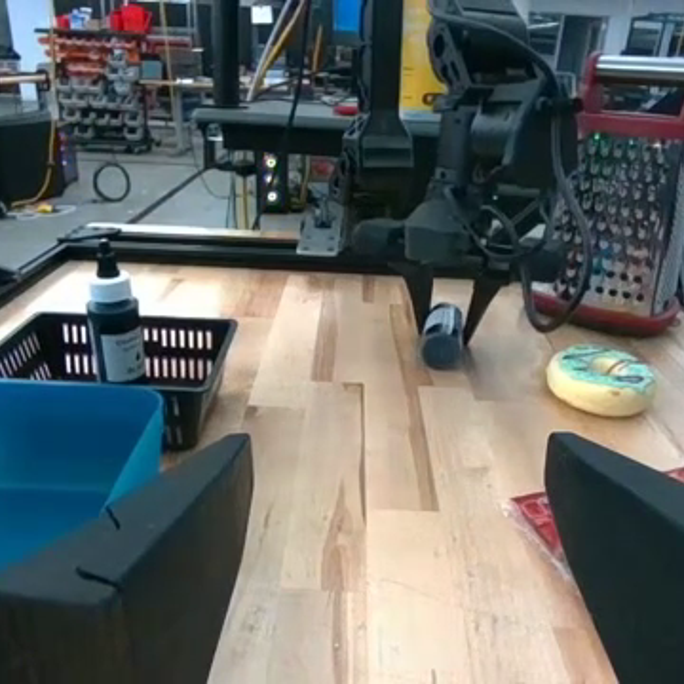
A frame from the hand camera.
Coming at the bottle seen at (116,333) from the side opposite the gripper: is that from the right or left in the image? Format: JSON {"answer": "left"}
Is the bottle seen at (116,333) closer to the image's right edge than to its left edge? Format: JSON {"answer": "no"}
